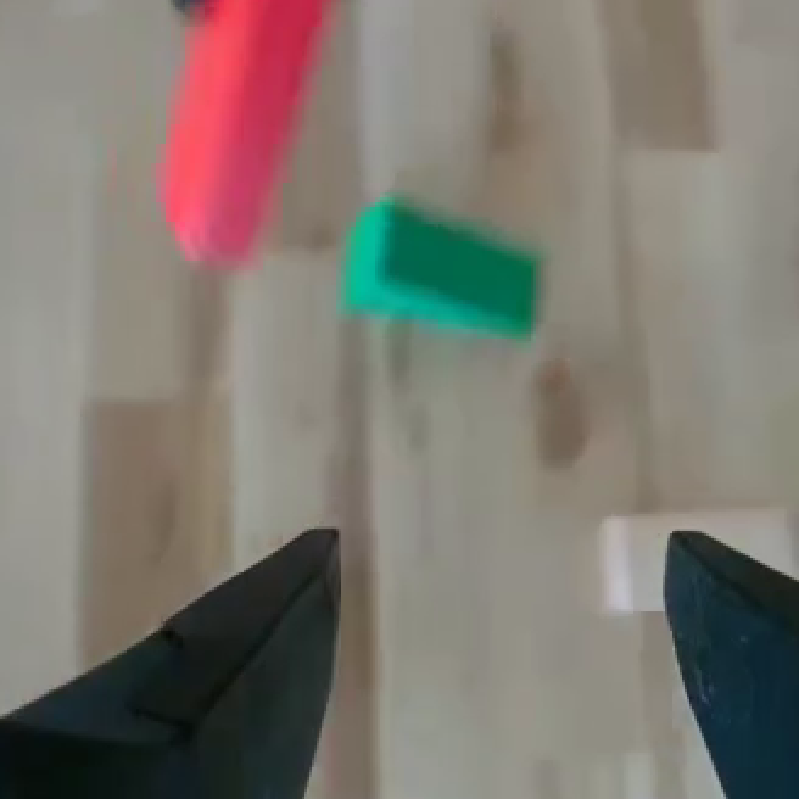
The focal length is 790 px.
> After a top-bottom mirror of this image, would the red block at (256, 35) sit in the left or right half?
left
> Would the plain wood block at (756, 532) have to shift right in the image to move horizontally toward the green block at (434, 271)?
no
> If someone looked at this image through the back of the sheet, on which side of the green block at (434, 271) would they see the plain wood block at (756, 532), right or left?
left
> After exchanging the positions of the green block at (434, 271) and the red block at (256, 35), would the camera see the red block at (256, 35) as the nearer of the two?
no
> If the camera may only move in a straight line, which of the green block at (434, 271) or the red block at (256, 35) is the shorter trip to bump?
the red block
